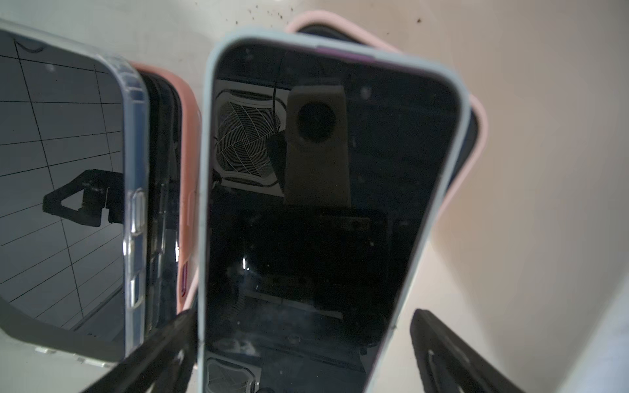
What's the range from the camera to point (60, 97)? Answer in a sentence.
In this image, the depth of point (60, 97) is roughly 0.10 meters.
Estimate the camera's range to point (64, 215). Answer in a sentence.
The estimated depth of point (64, 215) from the camera is 0.11 meters.
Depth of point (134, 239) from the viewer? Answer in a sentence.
Relative to the camera, point (134, 239) sits at a depth of 0.10 meters.
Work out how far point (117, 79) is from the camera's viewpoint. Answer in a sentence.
Relative to the camera, point (117, 79) sits at a depth of 0.08 meters.
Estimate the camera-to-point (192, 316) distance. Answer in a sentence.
In this image, the depth of point (192, 316) is roughly 0.09 meters.
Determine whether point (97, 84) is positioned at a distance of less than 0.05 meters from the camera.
No.
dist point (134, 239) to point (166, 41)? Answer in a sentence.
As the crow flies, point (134, 239) to point (166, 41) is 0.09 meters.
